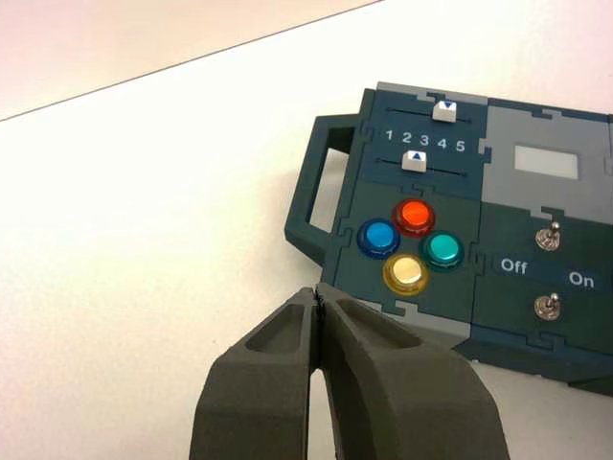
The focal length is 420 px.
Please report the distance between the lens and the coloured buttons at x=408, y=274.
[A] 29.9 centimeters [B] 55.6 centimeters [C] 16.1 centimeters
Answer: [A] 29.9 centimeters
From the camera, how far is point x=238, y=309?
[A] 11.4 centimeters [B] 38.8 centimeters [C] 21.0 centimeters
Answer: [B] 38.8 centimeters
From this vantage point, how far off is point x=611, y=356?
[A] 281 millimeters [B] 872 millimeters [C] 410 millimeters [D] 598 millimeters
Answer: [A] 281 millimeters
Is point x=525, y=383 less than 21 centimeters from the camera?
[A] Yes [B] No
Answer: [B] No
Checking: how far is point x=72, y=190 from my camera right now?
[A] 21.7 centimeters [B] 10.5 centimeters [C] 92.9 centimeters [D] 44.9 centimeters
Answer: [D] 44.9 centimeters
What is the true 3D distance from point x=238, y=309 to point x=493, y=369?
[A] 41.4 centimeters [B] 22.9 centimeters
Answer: [B] 22.9 centimeters
